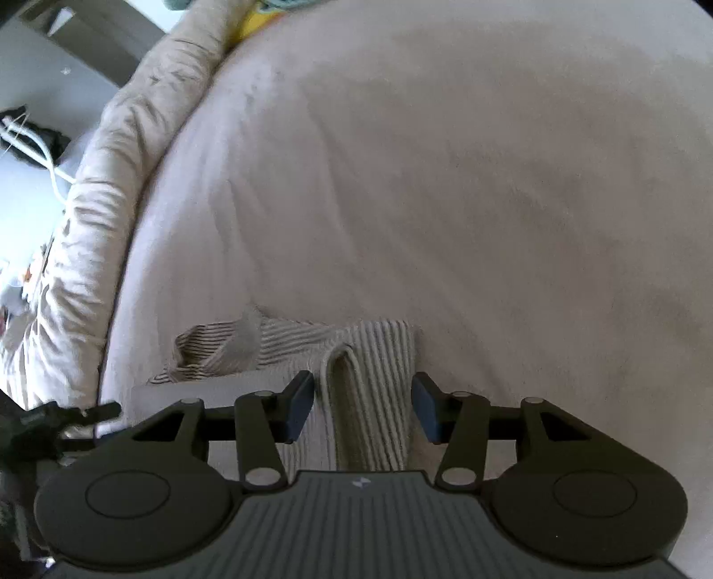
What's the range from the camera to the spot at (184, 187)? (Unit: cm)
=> 39.2 cm.
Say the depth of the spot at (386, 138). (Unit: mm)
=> 222 mm.
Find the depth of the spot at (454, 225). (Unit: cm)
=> 17.2 cm.
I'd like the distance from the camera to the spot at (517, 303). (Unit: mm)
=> 142 mm.
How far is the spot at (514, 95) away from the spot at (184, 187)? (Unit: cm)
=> 41.1 cm.
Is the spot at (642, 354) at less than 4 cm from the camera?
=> Nope.
